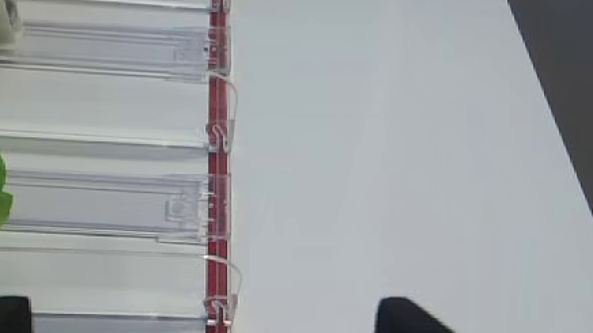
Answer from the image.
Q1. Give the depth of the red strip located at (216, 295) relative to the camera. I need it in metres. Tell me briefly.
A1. Approximately 0.314 metres.

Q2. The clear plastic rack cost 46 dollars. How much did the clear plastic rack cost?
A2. 46 dollars

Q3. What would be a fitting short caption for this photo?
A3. Clear plastic channels beside a white surface

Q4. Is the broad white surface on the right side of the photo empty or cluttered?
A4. The white surface on the right is empty.

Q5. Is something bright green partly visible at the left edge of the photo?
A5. Yes, part of a bright green object shows at the left edge.

